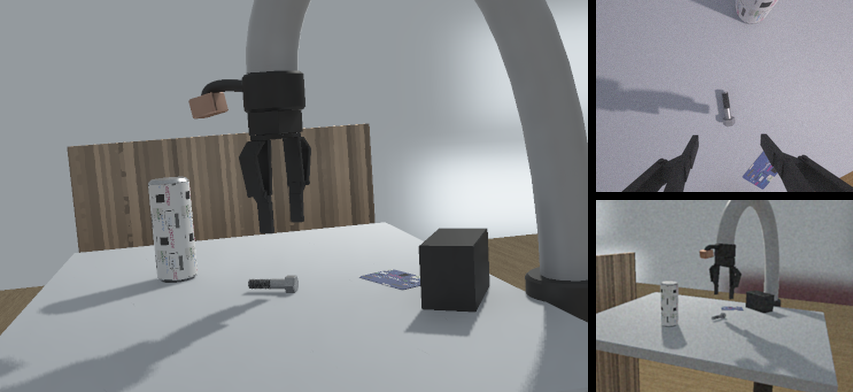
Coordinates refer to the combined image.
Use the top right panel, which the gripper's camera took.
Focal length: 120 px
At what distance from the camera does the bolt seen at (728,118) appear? 8.0 inches
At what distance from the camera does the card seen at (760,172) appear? 9.5 inches
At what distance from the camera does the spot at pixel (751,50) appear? 7.8 inches
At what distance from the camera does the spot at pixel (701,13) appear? 7.4 inches
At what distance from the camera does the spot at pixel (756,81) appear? 8.2 inches
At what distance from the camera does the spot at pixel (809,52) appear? 7.9 inches
